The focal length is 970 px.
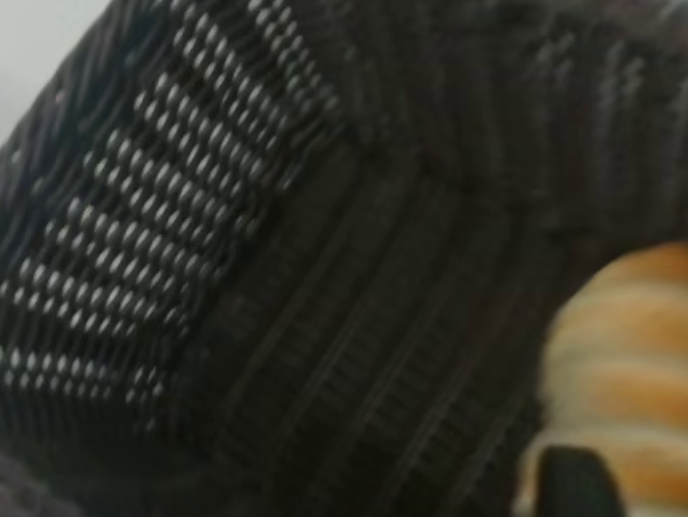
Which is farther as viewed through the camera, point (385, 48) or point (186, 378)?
point (186, 378)

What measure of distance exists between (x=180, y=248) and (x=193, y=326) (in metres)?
0.035

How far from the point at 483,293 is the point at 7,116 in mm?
260

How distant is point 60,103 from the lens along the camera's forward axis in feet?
1.010

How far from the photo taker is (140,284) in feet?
1.171

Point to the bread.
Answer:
(685, 395)

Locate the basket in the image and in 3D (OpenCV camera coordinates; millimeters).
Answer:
(170, 201), at (-62, -20, 352)

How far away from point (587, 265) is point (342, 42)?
0.378ft

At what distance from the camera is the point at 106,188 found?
32.8 cm

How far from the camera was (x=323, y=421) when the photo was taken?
1.150 ft

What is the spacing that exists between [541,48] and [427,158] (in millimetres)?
97

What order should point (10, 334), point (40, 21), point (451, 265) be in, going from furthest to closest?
1. point (40, 21)
2. point (451, 265)
3. point (10, 334)

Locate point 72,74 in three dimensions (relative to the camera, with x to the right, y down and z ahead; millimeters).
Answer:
(-85, -58, 310)

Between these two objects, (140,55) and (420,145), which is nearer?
(140,55)

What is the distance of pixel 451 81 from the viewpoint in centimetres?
32.1

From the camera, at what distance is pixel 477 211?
1.178 ft

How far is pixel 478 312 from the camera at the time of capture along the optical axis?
13.31 inches

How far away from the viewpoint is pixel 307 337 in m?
0.365

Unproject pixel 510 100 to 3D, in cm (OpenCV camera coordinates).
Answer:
(5.2, -5.0, 30.7)
